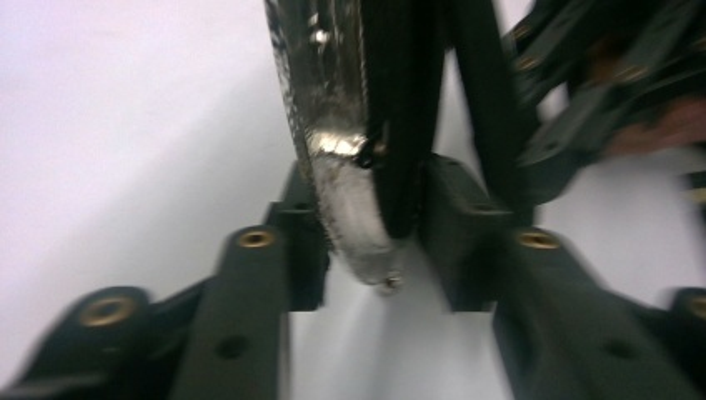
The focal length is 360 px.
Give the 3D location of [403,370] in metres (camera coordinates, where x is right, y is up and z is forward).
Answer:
(0.018, -0.062, 0.131)

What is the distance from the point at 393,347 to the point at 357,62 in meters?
0.11

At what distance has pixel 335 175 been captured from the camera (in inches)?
2.73

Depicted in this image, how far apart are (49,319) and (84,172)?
0.07m

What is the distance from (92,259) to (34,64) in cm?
15.0

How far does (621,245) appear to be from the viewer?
182 mm

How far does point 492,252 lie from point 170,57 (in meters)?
0.24

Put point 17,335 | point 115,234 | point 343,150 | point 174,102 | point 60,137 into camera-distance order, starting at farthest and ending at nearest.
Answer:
1. point 174,102
2. point 60,137
3. point 115,234
4. point 17,335
5. point 343,150

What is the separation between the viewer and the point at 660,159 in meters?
0.23

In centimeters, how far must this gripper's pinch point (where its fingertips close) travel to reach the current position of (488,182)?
4.7

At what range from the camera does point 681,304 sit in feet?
0.20

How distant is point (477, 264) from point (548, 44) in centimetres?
11.4

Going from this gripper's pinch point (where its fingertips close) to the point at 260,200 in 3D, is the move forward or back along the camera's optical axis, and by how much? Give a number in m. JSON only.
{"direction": "forward", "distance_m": 0.061}

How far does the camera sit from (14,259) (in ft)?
0.45

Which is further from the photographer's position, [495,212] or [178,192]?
[178,192]

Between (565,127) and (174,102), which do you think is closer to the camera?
(565,127)

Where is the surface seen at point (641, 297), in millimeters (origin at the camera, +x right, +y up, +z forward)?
(132, -44, 164)

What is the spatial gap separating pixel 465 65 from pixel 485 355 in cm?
10.6

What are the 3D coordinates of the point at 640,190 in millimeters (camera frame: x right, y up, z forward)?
(167, 6, 209)

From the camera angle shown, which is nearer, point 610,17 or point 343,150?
point 343,150

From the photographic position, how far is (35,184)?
0.16 meters

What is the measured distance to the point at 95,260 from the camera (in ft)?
0.46

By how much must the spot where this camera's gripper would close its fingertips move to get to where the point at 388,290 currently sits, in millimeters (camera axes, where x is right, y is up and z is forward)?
(10, -42, 41)

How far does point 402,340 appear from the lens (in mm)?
137

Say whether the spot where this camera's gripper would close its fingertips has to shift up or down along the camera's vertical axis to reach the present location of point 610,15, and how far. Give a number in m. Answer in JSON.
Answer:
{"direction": "up", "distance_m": 0.073}

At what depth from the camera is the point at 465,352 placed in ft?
0.45

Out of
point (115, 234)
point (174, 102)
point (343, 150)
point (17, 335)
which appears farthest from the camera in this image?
point (174, 102)
